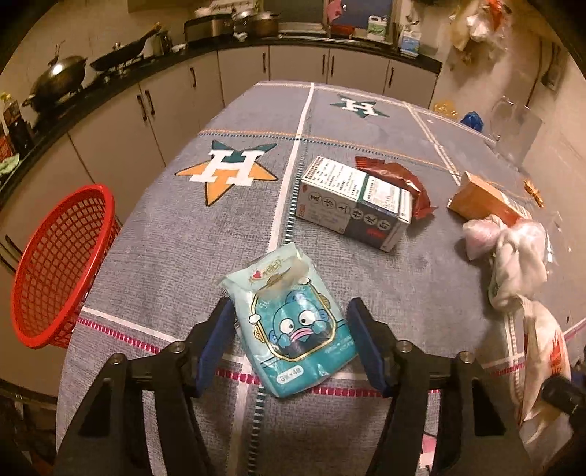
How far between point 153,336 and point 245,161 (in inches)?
6.95

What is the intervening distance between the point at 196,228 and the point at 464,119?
1036 mm

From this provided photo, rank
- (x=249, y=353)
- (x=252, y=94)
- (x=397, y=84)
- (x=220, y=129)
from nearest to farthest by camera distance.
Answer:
1. (x=249, y=353)
2. (x=220, y=129)
3. (x=252, y=94)
4. (x=397, y=84)

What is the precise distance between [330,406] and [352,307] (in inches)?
2.25

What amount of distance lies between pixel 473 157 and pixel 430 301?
0.32 meters

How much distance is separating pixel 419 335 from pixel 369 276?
0.175 feet

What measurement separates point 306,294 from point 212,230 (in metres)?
0.09

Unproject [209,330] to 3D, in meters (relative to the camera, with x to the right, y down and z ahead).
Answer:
(-0.035, 0.037, 0.087)

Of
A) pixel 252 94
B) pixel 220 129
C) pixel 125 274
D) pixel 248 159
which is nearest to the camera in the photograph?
pixel 125 274

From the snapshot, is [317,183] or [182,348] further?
[317,183]

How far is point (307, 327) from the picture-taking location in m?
0.10

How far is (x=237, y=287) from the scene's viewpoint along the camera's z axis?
119mm

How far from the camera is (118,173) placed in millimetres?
663

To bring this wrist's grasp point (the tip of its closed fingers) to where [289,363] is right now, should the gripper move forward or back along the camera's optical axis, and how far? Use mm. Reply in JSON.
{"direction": "back", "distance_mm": 33}

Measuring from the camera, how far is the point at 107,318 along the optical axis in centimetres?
11.2

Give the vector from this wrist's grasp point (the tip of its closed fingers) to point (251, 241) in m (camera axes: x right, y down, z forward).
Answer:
(-0.027, -0.036, 0.025)

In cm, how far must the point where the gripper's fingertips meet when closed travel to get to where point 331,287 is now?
2.8

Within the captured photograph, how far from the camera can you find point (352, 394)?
0.10m

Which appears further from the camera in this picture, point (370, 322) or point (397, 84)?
point (397, 84)

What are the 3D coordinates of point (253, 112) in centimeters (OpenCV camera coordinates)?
(-5.6, -19.3, 28.9)

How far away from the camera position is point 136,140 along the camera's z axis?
705mm

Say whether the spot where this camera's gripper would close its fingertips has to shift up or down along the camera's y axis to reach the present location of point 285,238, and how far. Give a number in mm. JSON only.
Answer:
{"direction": "up", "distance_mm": 39}

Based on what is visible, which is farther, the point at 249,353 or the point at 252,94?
the point at 252,94

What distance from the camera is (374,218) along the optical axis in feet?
0.45

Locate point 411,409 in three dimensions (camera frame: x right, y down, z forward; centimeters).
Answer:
(3.5, 4.8, 4.5)

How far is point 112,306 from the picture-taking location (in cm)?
11.7

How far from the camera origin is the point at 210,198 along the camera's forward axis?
0.18m
